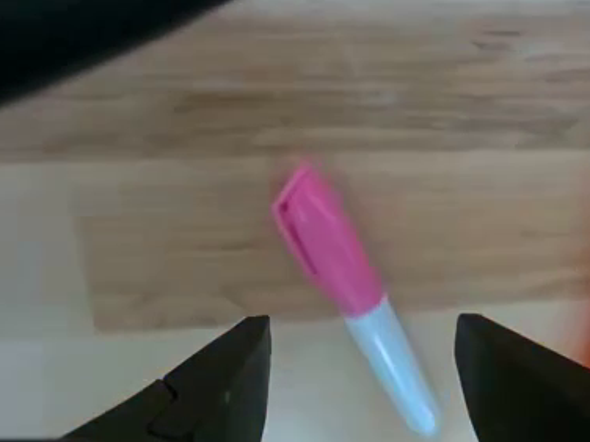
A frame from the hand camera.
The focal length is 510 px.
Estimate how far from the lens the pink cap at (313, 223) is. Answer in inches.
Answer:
about 4.6 in
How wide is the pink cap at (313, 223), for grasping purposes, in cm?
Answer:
about 1.5 cm
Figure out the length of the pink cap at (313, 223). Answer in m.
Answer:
about 0.038 m
